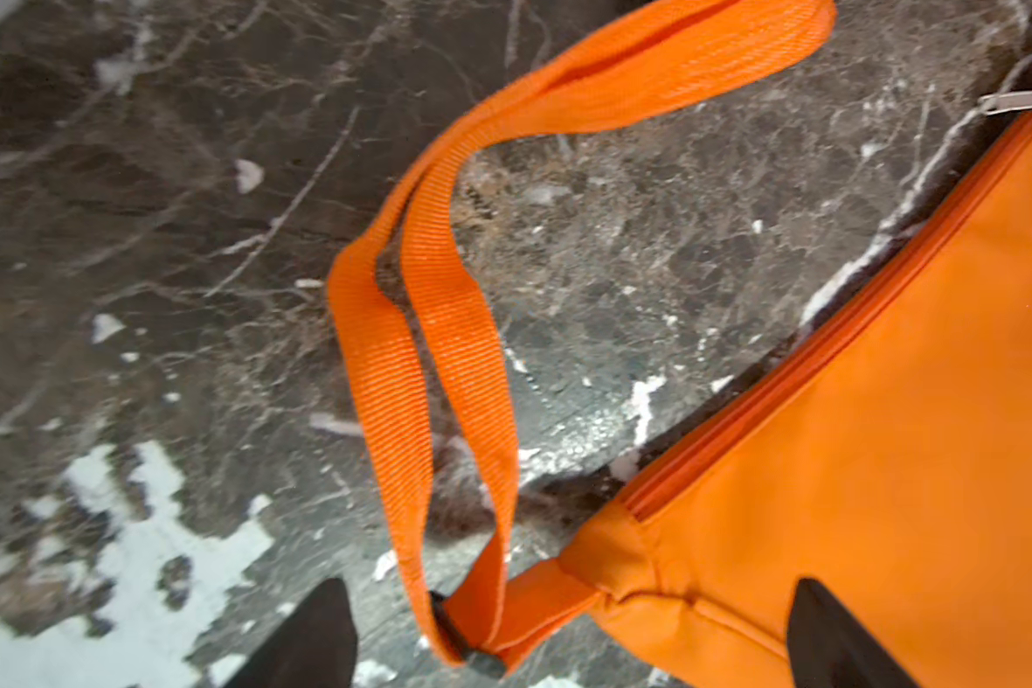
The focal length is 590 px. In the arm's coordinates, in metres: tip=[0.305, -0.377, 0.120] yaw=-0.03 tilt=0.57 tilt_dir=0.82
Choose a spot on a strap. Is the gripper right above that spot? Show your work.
Strap: at (736, 27)
Where the gripper would land: (444, 424)
Offset right in the image ≈ 0.079 m
Offset up in the image ≈ 0.115 m
Image right, in the arm's axes = (cos(yaw), sin(yaw)) = (cos(-0.03), sin(-0.03)) = (1.000, -0.030)
Image up, in the arm's axes = (-sin(yaw), cos(yaw)) = (0.030, 1.000)
Move = offset right × image right + offset up × image up = 0.079 × (1.000, -0.030) + 0.115 × (0.030, 1.000) = (0.082, 0.113) m
New position = tip + move = (0.305, -0.377) + (0.082, 0.113) = (0.387, -0.264) m
Length of the move = √(0.082² + 0.113²) = 0.140 m
Lined up (within 0.02 m)? 0.140 ≥ 0.02, so no
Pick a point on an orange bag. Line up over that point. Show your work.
Orange bag: at (945, 464)
Where the gripper would land: (444, 424)
Offset right in the image ≈ 0.200 m
Offset up in the image ≈ -0.030 m
Image right, in the arm's axes = (cos(yaw), sin(yaw)) = (cos(-0.03), sin(-0.03)) = (1.000, -0.030)
Image up, in the arm's axes = (-sin(yaw), cos(yaw)) = (0.030, 1.000)
Move = offset right × image right + offset up × image up = 0.200 × (1.000, -0.030) + (-0.030) × (0.030, 1.000) = (0.199, -0.036) m
New position = tip + move = (0.305, -0.377) + (0.199, -0.036) = (0.504, -0.413) m
Length of the move = √(0.199² + (-0.036)²) = 0.202 m
Lined up before the move (within 0.02 m)? 0.202 ≥ 0.02, so no
